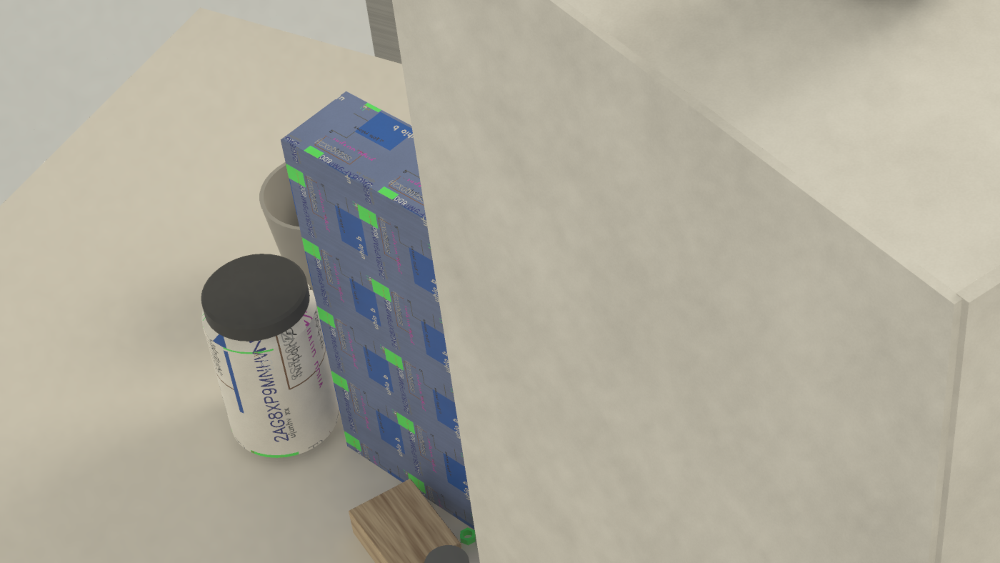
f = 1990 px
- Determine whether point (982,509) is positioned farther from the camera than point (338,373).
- No
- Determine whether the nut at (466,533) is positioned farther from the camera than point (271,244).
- No
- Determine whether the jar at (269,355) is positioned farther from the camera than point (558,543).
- Yes
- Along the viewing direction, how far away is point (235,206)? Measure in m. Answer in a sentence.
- Seen from the camera, point (235,206) lies at a depth of 1.56 meters.
